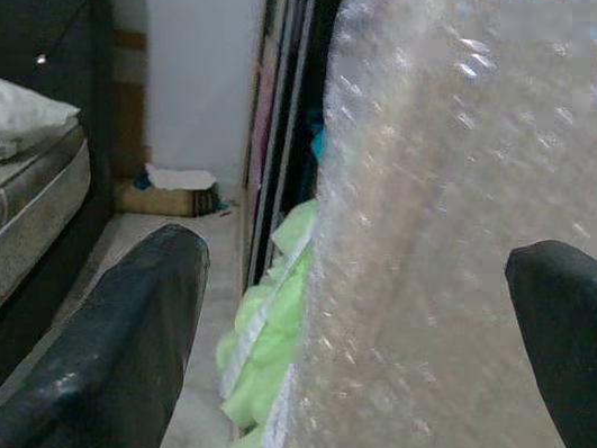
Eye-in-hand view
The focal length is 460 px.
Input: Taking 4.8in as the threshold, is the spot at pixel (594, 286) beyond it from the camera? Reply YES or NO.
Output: NO
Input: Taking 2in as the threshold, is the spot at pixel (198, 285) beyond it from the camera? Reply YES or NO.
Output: YES
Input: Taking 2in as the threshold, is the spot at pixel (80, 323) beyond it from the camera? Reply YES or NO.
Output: YES
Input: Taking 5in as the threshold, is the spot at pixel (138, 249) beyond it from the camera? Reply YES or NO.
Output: NO
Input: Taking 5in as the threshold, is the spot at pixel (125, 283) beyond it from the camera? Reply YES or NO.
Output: NO
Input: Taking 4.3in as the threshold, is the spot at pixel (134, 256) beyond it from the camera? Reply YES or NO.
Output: NO
